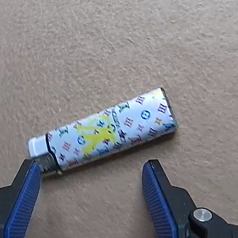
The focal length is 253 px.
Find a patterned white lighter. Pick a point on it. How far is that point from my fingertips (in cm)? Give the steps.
Where the fingertips would meet: pixel (92, 169), depth ~ 12.9 cm
Patterned white lighter: pixel (105, 129), depth ~ 12.5 cm
Forward = object depth - fingertip depth = 12.5 - 12.9 = -0.4 cm
Right of the fingertips ~ 0.6 cm
Down from the fingertips ~ -2.2 cm
Distance = sqrt(forward**2 + right**2 + down**2) = sqrt((-0.4)**2 + 0.6**2 + (-2.2)**2) = 2.3 cm
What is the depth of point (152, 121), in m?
0.117
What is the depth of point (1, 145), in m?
0.161
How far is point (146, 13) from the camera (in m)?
0.139
